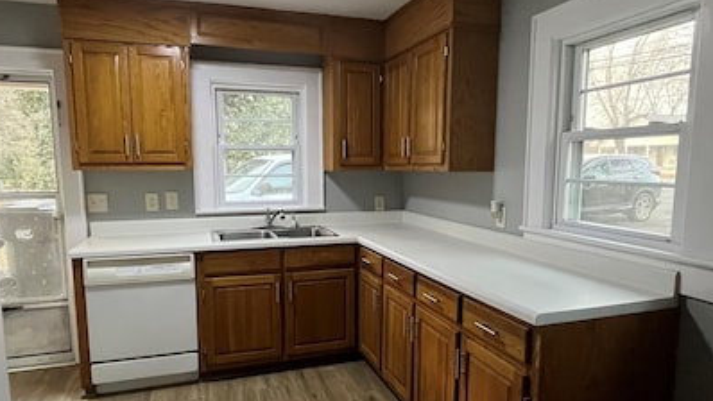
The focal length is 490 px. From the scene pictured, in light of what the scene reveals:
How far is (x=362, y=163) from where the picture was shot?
3587mm

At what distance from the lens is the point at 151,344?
112 inches

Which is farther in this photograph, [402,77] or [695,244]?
[402,77]

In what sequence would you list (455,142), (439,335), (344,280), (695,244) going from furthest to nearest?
(344,280) → (455,142) → (439,335) → (695,244)

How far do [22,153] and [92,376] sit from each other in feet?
4.98

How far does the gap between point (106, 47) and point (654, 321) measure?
314 cm

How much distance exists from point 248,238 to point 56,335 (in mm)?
1462

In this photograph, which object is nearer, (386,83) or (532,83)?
(532,83)

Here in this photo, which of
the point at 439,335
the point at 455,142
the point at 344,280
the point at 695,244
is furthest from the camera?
the point at 344,280

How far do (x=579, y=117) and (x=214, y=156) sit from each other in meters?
2.35

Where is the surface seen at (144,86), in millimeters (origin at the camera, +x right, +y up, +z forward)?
(-1323, 701, 3039)

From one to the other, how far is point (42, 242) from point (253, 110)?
5.54 feet

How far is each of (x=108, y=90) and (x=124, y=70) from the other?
0.16 m

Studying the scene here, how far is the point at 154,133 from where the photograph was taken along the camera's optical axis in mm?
3062

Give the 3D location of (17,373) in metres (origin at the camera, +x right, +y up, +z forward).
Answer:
(-2.25, -1.15, 3.12)

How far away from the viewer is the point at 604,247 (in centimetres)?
205

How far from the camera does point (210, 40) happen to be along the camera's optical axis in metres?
3.16

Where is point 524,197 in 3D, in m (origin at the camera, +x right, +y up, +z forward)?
(0.86, 0.01, 2.53)

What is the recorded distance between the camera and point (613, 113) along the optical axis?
7.04 feet

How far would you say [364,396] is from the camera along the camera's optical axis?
2.78 meters

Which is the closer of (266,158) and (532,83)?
(532,83)

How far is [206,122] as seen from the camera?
11.2ft

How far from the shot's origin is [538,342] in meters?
1.58
